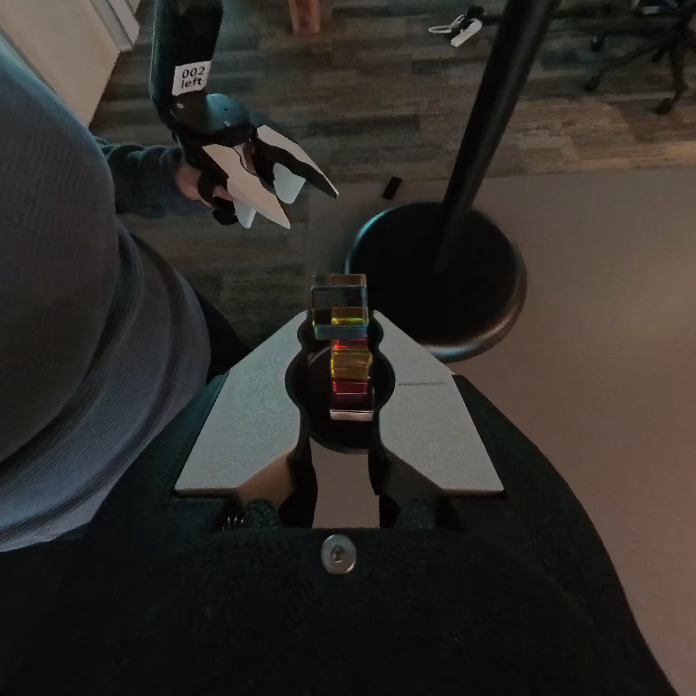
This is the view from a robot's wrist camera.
Work out how far point column 553, row 545 is from the camera's viewpoint. -> 0.06 m.
which is deeper point column 469, row 71 or point column 693, row 176 -> Point column 469, row 71.
Estimate the camera's range to point column 646, row 109. -> 1.68 m.
Looking at this photo, what's the depth of point column 247, row 69? -> 1.97 m.
Compute the depth of point column 379, row 508 in camera coordinates. -> 0.33 m.
